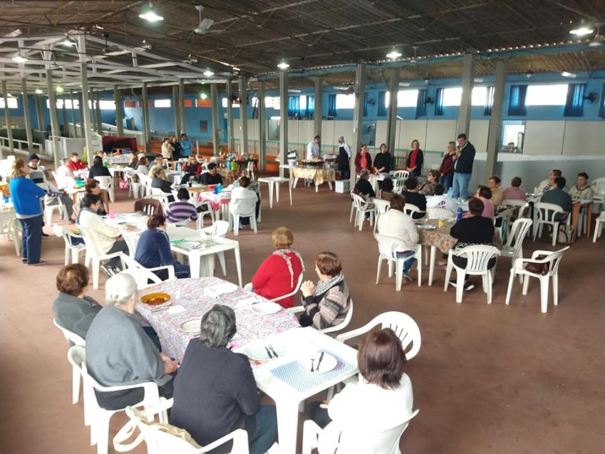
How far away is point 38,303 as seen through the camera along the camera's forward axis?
4629 millimetres

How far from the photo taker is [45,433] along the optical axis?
2.70 meters

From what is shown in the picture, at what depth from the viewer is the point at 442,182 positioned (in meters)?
9.31

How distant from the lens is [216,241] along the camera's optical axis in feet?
15.3

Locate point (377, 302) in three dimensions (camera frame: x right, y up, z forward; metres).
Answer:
(0.81, -0.81, 4.76)

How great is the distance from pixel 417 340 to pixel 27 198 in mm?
5131

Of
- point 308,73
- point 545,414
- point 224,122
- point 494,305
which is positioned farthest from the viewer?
point 224,122

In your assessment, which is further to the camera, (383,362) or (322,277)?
(322,277)

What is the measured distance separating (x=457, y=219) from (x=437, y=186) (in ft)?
4.47

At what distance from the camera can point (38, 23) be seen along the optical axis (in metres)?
9.12

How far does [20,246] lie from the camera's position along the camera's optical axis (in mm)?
6656

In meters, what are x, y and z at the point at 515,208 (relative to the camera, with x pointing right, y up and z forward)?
(3.41, 0.30, 7.07)

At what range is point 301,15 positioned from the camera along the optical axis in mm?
8305

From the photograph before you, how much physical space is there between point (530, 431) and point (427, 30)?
7.43 metres

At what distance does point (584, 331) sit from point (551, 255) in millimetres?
766

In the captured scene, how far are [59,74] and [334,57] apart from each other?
37.3 feet

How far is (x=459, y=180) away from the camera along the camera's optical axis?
8.29 meters

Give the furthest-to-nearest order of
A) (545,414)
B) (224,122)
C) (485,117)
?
(224,122) > (485,117) > (545,414)

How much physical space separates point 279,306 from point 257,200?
469 centimetres

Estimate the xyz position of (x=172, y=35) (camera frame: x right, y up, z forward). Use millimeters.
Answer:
(-3293, 4822, 11164)

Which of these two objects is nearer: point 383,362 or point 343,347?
point 383,362

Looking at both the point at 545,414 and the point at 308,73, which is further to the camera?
the point at 308,73

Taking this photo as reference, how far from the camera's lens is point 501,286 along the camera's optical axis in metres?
5.33
